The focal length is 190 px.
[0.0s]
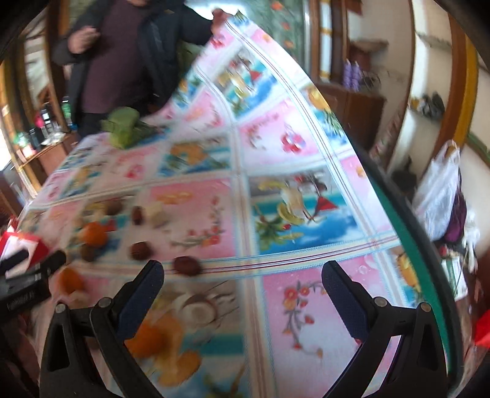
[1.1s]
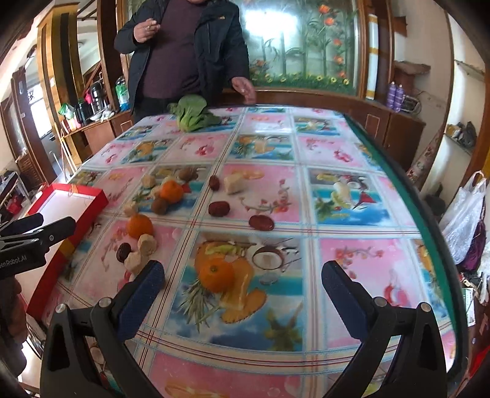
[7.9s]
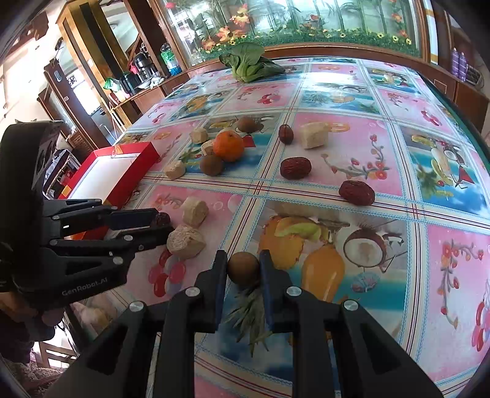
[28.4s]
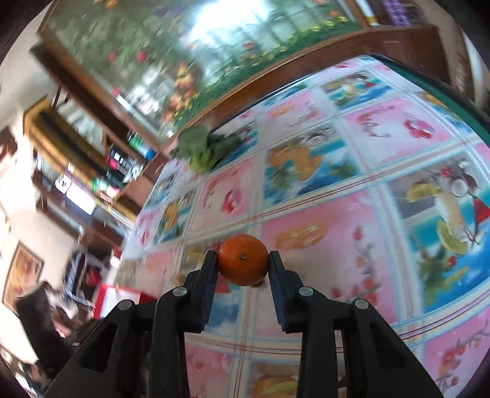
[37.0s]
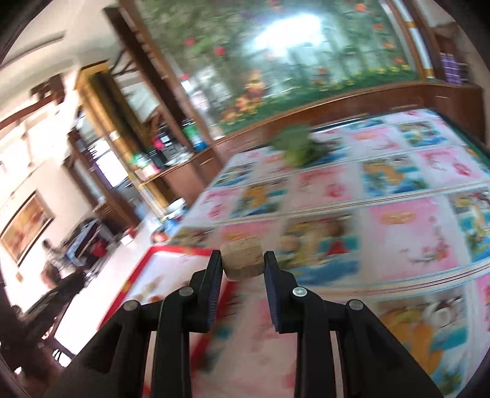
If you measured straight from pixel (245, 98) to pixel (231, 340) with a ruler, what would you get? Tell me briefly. As the crow flies, pixel (245, 98) to pixel (231, 340) is 139.9cm.
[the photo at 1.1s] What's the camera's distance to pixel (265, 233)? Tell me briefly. By my estimate, pixel (265, 233) is 21.6cm from the camera.
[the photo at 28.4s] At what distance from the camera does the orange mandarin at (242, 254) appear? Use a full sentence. The orange mandarin at (242, 254) has a depth from the camera of 10.8cm.
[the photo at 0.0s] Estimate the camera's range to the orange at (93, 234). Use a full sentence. Looking through the camera, the orange at (93, 234) is about 17.1cm away.
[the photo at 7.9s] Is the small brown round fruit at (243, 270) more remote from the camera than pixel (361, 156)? No.
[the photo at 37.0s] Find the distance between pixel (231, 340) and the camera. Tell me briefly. The picture puts pixel (231, 340) at a depth of 19.3cm.
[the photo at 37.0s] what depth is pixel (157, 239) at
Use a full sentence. From where the picture was taken, pixel (157, 239) is about 222.9cm away.
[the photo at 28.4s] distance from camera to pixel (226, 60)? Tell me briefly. The range from the camera to pixel (226, 60) is 92.4cm.
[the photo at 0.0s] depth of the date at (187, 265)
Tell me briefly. The date at (187, 265) sits 16.2cm from the camera.
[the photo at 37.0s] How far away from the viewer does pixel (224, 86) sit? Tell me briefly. The distance from the camera to pixel (224, 86) is 120.4cm.
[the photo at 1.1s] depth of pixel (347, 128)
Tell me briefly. The scene depth at pixel (347, 128) is 45.6cm.
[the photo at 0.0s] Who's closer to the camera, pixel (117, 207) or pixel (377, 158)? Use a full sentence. Between pixel (117, 207) and pixel (377, 158), the one more in the foreground is pixel (117, 207).
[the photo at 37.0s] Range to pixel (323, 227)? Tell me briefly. The z-distance from the camera to pixel (323, 227) is 26.8cm.
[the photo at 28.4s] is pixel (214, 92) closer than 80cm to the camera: No.
